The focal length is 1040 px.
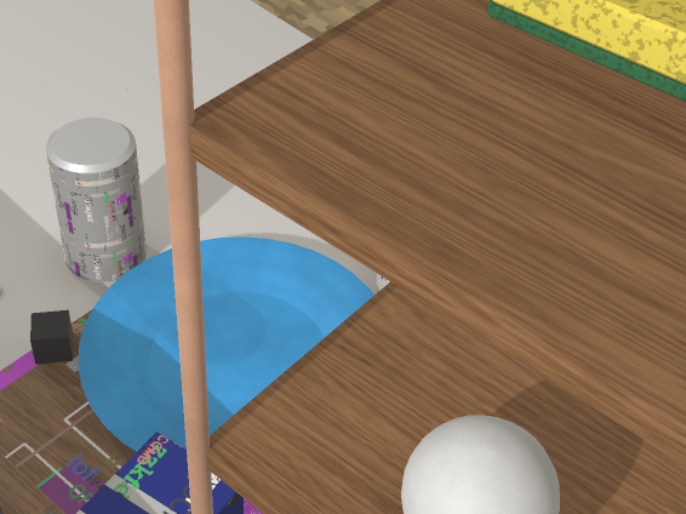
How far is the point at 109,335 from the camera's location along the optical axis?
786 mm

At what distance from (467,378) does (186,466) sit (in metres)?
0.195

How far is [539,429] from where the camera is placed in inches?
20.05

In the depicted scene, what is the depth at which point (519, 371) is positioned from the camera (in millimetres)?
535

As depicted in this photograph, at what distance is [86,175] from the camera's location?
76.4cm

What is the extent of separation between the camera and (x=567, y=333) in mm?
298

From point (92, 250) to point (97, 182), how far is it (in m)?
0.070

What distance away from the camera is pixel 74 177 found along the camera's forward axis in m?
0.767

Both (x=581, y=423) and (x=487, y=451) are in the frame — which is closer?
(x=487, y=451)

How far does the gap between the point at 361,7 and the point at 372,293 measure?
2.053 m

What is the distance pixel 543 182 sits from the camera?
1.136 ft

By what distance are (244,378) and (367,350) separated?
256 mm

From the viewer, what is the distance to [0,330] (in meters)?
0.805

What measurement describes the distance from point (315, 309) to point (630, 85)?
1.534ft

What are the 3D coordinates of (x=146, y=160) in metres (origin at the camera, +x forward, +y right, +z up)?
(0.962, -0.182, 0.089)

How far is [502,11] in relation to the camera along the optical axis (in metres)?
0.414

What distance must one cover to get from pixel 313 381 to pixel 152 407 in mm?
259

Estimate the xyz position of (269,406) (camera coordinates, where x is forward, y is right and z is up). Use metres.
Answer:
(0.510, -0.036, -0.073)

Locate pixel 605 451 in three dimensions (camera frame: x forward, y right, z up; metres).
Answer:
(0.502, 0.127, -0.094)
